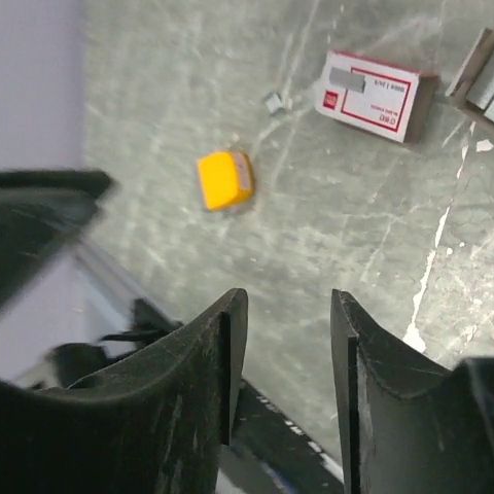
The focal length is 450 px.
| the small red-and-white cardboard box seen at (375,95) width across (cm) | 4 |
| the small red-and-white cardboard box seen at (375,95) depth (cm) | 25 |
